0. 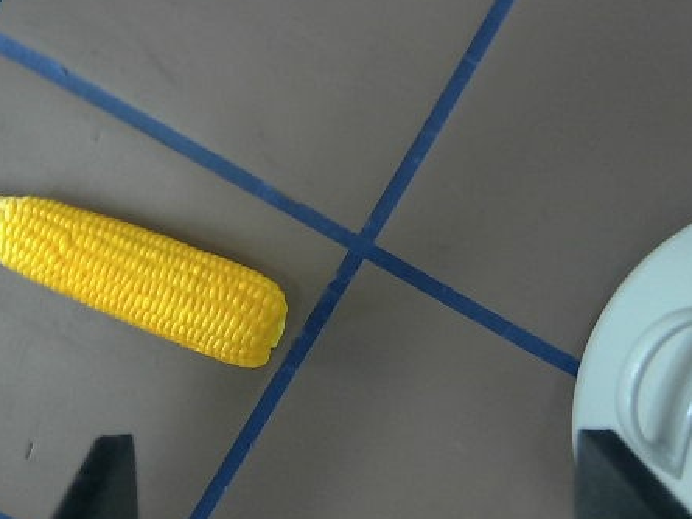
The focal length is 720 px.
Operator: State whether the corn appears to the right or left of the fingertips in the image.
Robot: Left.
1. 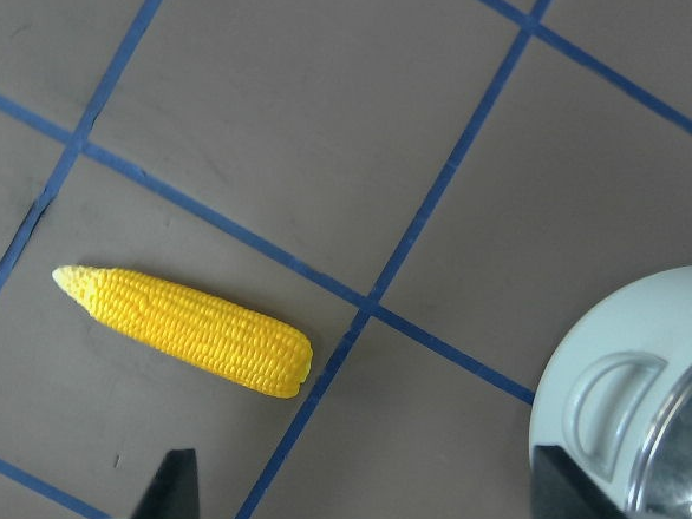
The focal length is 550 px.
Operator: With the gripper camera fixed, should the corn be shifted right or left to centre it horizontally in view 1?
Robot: Right.
